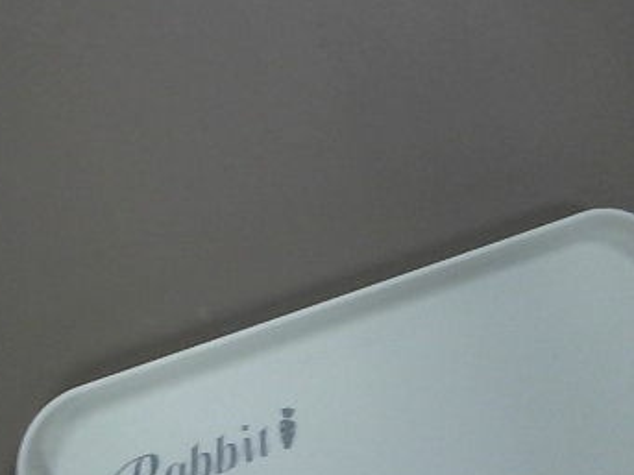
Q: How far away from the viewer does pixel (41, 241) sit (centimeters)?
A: About 35.0cm from the camera.
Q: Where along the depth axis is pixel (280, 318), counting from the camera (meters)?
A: The depth is 0.358m.
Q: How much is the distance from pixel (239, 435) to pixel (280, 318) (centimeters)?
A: About 5.1cm, straight-line.
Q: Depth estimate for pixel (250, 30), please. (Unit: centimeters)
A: Pixel (250, 30) sits about 39.1cm away.
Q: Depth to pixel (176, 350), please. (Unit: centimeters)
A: Pixel (176, 350) sits about 35.6cm away.
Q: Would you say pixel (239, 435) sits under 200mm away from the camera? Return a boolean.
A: False
